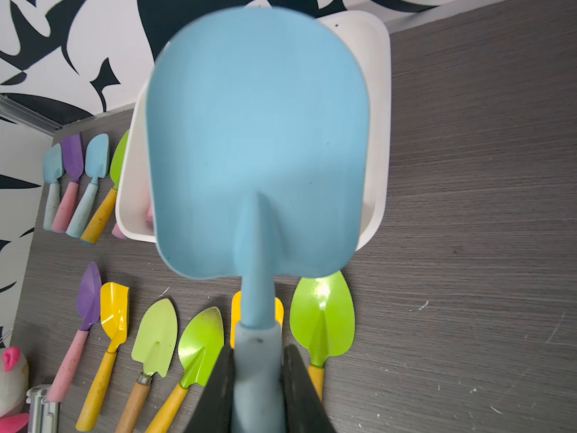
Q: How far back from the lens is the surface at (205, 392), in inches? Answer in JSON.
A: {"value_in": 2.4}
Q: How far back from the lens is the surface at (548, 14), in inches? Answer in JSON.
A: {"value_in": 11.1}
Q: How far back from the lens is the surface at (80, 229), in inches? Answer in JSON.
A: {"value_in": 16.5}
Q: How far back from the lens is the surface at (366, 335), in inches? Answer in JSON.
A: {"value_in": 10.5}
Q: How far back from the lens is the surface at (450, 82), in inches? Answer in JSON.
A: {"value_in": 11.7}
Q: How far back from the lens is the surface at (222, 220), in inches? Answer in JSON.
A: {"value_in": 3.8}
